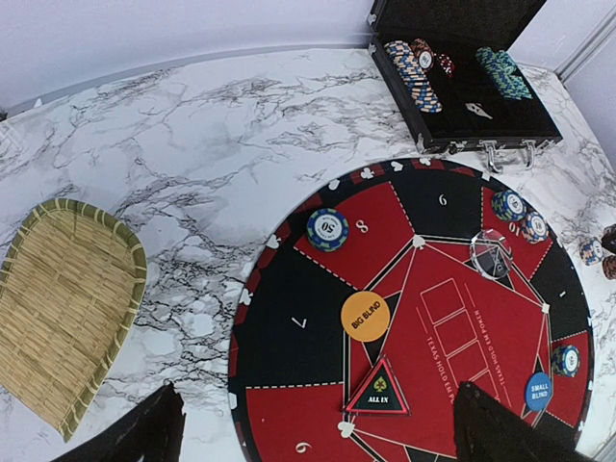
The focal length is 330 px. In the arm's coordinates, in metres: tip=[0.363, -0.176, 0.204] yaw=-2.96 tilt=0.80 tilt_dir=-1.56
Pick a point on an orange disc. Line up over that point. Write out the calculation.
Orange disc: pixel (364, 317)
Going straight down, the gripper lands at: (279, 372)
Offset right in the image ≈ 0.080 m
Offset up in the image ≈ 0.050 m
Image right, in the arm's axes = (cos(yaw), sin(yaw)) = (cos(-2.96), sin(-2.96)) = (-0.984, -0.181)
Image up, in the arm's axes = (-sin(yaw), cos(yaw)) = (0.181, -0.984)
Move = offset right * image right + offset up * image up = 0.080 * (-0.984, -0.181) + 0.050 * (0.181, -0.984) = (-0.070, -0.064) m
New position = tip + move = (0.363, -0.176) + (-0.070, -0.064) = (0.293, -0.240) m
Distance to move = sqrt((-0.070)^2 + (-0.064)^2) = 0.095 m
Lined up already (within 0.02 m)? 0.095 >= 0.02, so no
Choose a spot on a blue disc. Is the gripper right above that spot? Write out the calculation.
Blue disc: pixel (540, 384)
Going straight down, the gripper lands at: (279, 372)
Offset right in the image ≈ 0.307 m
Offset up in the image ≈ -0.048 m
Image right, in the arm's axes = (cos(yaw), sin(yaw)) = (cos(-2.96), sin(-2.96)) = (-0.984, -0.181)
Image up, in the arm's axes = (-sin(yaw), cos(yaw)) = (0.181, -0.984)
Move = offset right * image right + offset up * image up = 0.307 * (-0.984, -0.181) + (-0.048) * (0.181, -0.984) = (-0.311, -0.008) m
New position = tip + move = (0.363, -0.176) + (-0.311, -0.008) = (0.052, -0.184) m
Distance to move = sqrt((-0.311)^2 + (-0.008)^2) = 0.311 m
Lined up (within 0.02 m)? 0.311 >= 0.02, so no
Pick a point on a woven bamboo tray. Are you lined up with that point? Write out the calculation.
Woven bamboo tray: pixel (73, 271)
Going straight down, the gripper lands at: (279, 372)
Offset right in the image ≈ -0.211 m
Offset up in the image ≈ 0.078 m
Image right, in the arm's axes = (cos(yaw), sin(yaw)) = (cos(-2.96), sin(-2.96)) = (-0.984, -0.181)
Image up, in the arm's axes = (-sin(yaw), cos(yaw)) = (0.181, -0.984)
Move = offset right * image right + offset up * image up = -0.211 * (-0.984, -0.181) + 0.078 * (0.181, -0.984) = (0.222, -0.039) m
New position = tip + move = (0.363, -0.176) + (0.222, -0.039) = (0.585, -0.215) m
Distance to move = sqrt(0.222^2 + (-0.039)^2) = 0.225 m
Lined up (within 0.02 m)? 0.225 >= 0.02, so no
